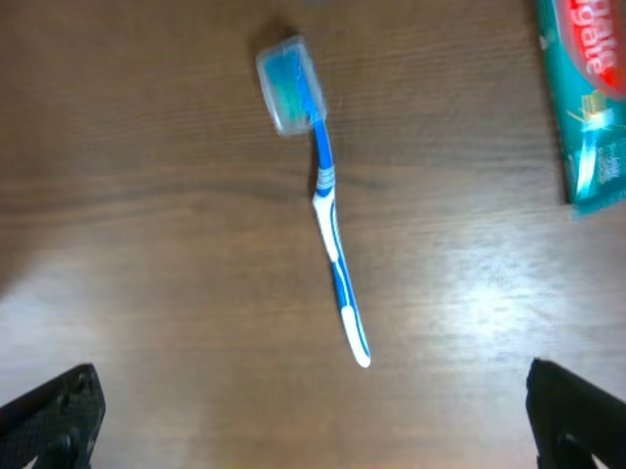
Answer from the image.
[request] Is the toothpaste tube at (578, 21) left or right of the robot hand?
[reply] Right for the toothpaste tube at (578, 21).
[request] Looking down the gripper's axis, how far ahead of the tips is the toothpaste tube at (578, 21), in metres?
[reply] Still 0.11 metres.
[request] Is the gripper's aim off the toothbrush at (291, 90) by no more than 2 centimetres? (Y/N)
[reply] N
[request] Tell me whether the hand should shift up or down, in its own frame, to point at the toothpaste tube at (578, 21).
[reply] Move up.
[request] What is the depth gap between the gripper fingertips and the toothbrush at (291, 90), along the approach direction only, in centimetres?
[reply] 13 centimetres from the fingertips.
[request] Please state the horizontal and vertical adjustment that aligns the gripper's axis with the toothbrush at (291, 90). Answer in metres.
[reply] Move 0.01 metres to the left and 0.05 metres up.
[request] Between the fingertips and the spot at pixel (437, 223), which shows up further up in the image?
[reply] In the image, the spot at pixel (437, 223) appears further up.
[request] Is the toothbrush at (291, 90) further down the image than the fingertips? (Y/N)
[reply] N.
